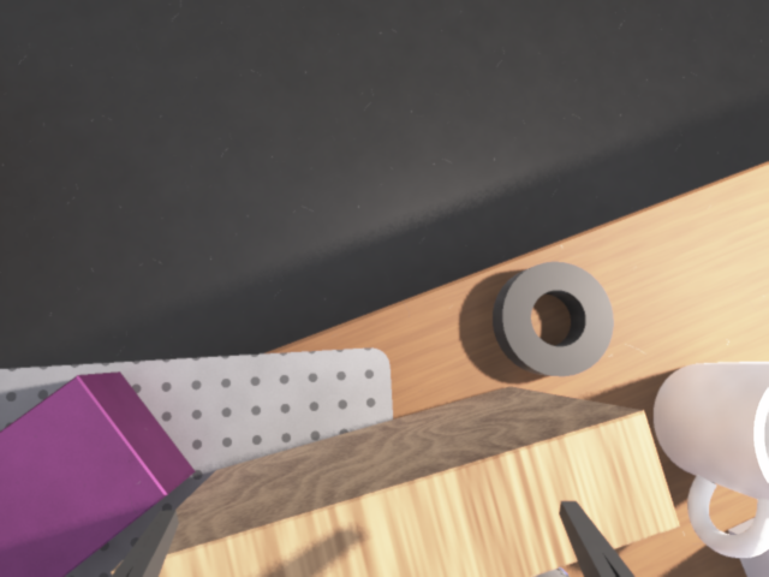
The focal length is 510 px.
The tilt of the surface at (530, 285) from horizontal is 0°.
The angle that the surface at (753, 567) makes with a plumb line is 0°.
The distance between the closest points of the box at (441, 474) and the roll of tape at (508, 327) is 0.013 m.
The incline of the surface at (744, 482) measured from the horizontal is 89°.
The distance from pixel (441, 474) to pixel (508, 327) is 0.139 m.
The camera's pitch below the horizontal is 81°.
